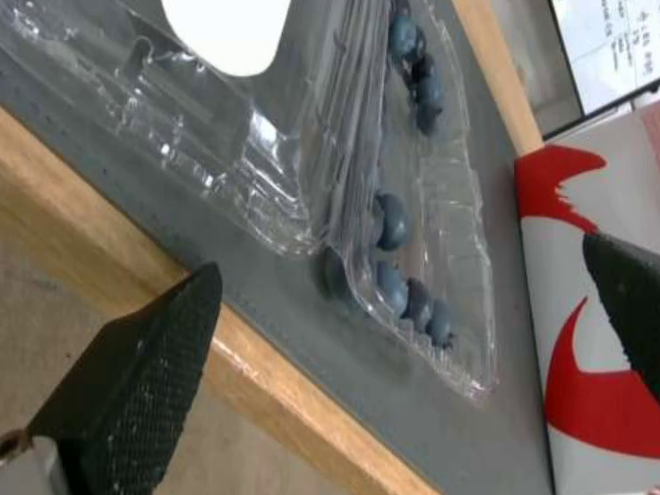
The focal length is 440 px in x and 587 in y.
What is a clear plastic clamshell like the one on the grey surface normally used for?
Holding and protecting food
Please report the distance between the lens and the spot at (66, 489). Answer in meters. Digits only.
0.07
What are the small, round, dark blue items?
They look like blueberries.
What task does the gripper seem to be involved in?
Handling a container of blueberries
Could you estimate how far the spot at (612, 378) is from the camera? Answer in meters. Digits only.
0.35
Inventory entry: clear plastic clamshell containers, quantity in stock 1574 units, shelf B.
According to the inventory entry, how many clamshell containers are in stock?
1574 units
